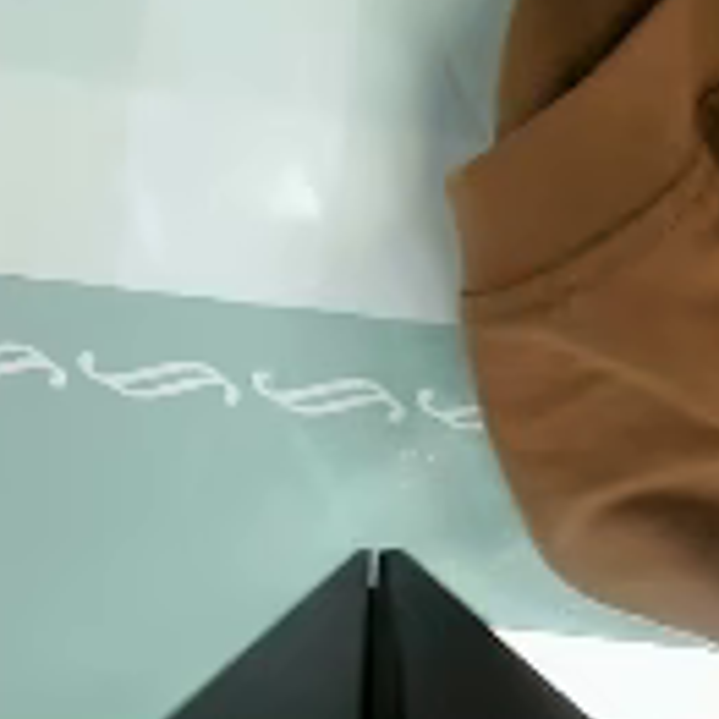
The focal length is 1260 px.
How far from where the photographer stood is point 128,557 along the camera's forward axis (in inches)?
11.62

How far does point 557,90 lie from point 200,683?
0.558ft

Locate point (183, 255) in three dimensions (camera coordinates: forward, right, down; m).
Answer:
(0.265, -0.037, -0.022)

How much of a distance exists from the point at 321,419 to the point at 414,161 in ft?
0.21

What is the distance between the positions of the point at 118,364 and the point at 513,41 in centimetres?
10.9

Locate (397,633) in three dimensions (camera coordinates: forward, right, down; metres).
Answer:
(0.164, 0.005, 0.036)

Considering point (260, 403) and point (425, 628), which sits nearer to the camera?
point (425, 628)

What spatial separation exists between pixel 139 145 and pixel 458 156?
66mm

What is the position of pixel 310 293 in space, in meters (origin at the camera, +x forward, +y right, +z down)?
(0.273, -0.011, -0.014)

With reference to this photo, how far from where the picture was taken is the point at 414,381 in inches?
11.24

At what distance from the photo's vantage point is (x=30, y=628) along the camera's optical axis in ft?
0.98

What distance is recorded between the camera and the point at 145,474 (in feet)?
0.94

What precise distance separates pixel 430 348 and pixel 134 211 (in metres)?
0.07

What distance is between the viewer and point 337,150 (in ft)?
0.85

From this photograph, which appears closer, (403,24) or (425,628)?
(425,628)

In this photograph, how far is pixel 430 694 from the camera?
143 mm

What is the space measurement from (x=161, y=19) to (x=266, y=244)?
51mm

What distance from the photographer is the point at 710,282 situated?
0.758ft

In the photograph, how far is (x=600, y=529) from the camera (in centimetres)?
27.6

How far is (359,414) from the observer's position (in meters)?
0.29

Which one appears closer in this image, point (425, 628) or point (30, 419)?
point (425, 628)
